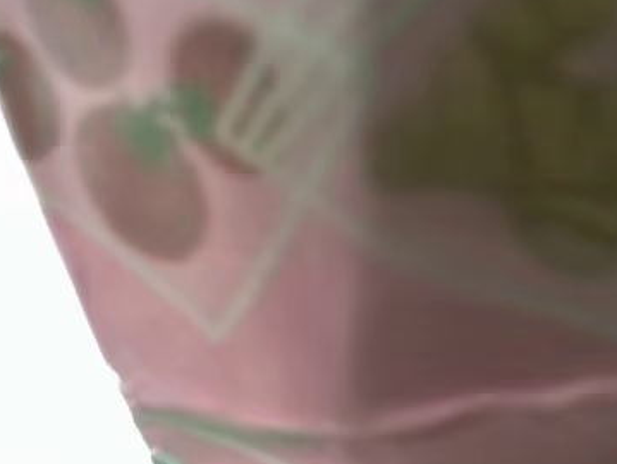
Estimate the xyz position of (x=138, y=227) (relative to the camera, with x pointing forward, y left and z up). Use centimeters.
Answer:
(5.9, 1.4, 0.0)

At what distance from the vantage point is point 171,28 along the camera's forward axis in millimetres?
52

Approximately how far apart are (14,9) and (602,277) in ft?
0.166

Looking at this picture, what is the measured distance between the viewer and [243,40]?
0.050 meters

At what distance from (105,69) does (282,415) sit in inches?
1.24

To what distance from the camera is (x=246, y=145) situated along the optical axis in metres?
0.053

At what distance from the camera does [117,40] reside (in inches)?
2.15

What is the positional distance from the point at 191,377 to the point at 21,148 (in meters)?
0.025

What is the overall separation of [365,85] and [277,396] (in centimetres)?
2.7

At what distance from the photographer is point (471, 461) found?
0.055 meters

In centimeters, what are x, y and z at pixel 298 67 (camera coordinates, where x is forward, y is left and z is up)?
(5.0, 0.1, 1.2)

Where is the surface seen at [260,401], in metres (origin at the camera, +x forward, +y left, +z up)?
(0.059, 0.004, -0.015)

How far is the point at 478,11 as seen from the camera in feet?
0.150

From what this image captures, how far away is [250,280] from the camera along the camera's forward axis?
56mm

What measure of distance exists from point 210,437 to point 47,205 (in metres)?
0.026

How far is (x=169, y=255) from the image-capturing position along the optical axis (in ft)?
0.194

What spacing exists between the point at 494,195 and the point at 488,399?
0.017 m

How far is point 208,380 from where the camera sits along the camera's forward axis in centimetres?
6.1
